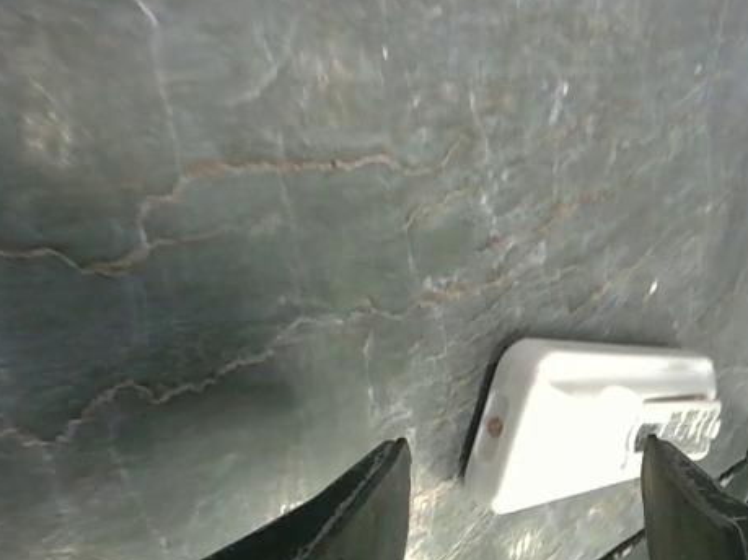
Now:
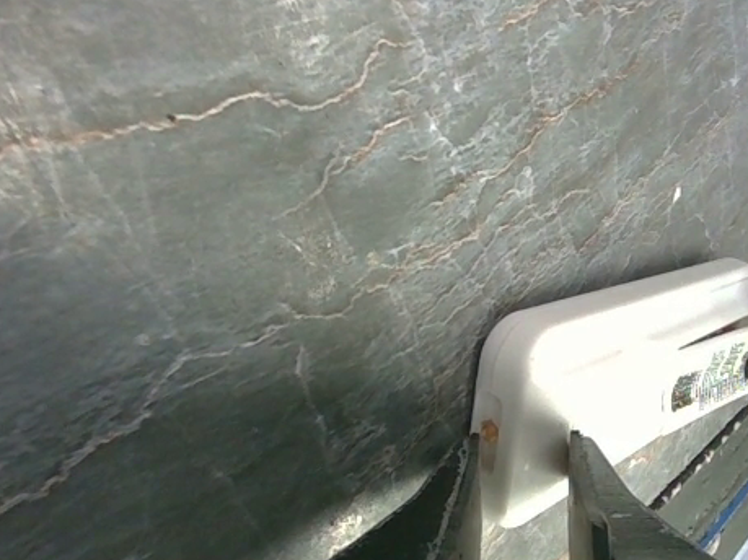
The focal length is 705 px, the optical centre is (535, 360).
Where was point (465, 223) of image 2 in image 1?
[493, 272]
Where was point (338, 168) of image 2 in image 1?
[419, 215]
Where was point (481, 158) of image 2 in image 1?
[512, 228]
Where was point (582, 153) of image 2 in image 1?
[584, 240]
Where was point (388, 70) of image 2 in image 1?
[463, 157]
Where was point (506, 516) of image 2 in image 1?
[488, 506]
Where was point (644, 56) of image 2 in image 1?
[638, 177]
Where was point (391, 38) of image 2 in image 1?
[468, 137]
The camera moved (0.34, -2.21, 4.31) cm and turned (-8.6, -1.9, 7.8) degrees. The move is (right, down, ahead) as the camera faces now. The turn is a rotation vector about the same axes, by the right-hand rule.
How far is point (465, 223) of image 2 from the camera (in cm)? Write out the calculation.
In image 1: (493, 272)
Lens distortion: small
Corrected for the turn = (493, 272) rotated by (8.6, 1.9, -7.8) degrees = (496, 167)
Shift in y = 167 - 223 = -56 px
Pixels from centre = 167 - 360 = -193 px
Depth = (focal length · move down - pixels from centre · move ahead) / shift = (705 · (-2.21) - (-193) · 4.31) / (-56) = (-1558.05 - (-831.83)) / (-56) = -726.22 / (-56) = 13.0 cm
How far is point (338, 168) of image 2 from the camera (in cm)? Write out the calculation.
In image 1: (419, 215)
Lens distortion: small
Corrected for the turn = (419, 215) rotated by (8.6, 1.9, -7.8) degrees = (412, 118)
Shift in x = 412 - 338 = 74 px
Pixels from centre = 412 - 535 = -123 px
Depth = (focal length · move right - pixels from centre · move ahead) / shift = (705 · 0.34 - (-123) · 4.31) / 74 = (239.7 - (-530.13)) / 74 = 769.83 / 74 = 10.4 cm
